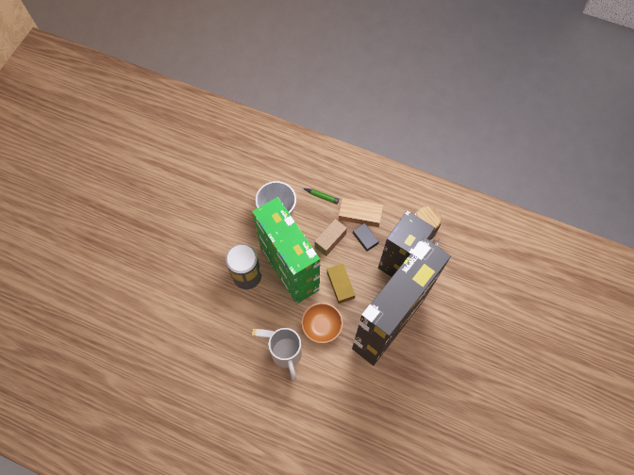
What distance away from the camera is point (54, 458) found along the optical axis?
120.3 centimetres

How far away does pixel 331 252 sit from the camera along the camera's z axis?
1.374 meters

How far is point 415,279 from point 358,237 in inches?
13.50

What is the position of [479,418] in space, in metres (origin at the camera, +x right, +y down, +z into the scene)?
(0.338, 0.377, 1.236)

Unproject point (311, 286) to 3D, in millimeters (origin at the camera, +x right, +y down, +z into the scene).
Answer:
(-11, 104, 1272)

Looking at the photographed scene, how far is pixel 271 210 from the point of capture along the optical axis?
118.4 centimetres

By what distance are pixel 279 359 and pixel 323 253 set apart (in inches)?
11.30

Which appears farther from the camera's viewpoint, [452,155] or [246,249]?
[452,155]

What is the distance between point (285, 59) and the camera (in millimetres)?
2619

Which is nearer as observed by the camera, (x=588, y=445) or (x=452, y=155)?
(x=588, y=445)

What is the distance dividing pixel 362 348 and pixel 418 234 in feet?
0.846

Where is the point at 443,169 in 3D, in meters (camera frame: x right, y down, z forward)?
(0.515, -0.277, 2.417)

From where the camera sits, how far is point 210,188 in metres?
1.434

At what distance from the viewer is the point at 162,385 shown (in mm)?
1258

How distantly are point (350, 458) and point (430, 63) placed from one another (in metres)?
1.908

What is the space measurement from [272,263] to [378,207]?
28.2cm

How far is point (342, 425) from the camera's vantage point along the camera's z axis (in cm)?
123.0

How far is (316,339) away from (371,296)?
6.31 inches

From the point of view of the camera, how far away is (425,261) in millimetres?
1057

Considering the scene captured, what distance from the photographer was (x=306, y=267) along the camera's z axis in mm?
1140

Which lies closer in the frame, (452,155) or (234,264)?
(234,264)
